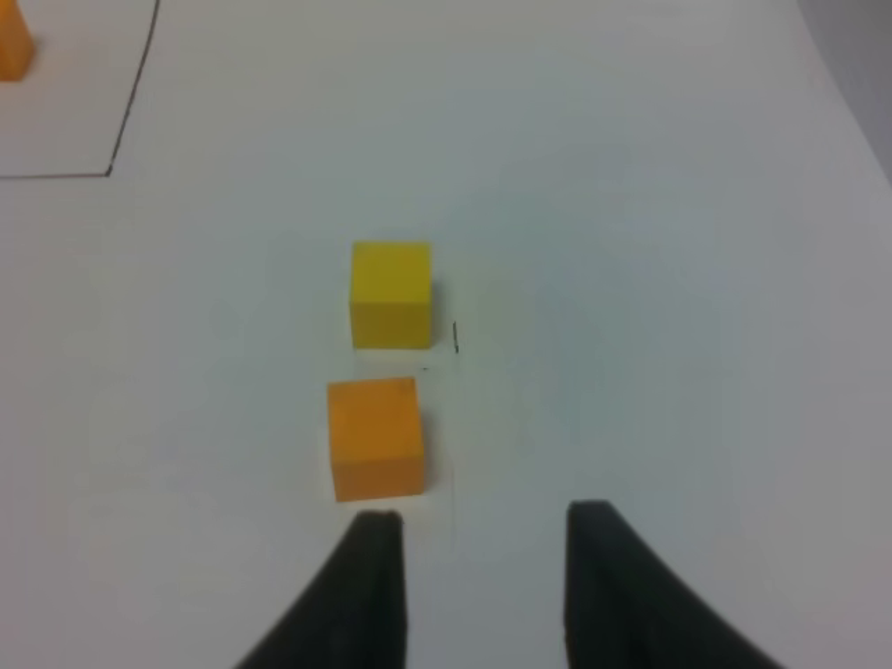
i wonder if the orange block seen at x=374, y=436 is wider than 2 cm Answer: Yes.
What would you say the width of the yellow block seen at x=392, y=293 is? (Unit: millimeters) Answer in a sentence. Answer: In reality, the yellow block seen at x=392, y=293 is 38 mm wide.
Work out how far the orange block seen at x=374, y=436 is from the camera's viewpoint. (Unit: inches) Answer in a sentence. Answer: Measured from the camera, the orange block seen at x=374, y=436 is 14.1 in away.
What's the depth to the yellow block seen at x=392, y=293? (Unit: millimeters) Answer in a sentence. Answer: The yellow block seen at x=392, y=293 is at a depth of 398 mm.
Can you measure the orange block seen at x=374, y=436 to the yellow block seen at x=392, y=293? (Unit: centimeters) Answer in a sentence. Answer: Between the orange block seen at x=374, y=436 and the yellow block seen at x=392, y=293, the distance is 7.4 cm.
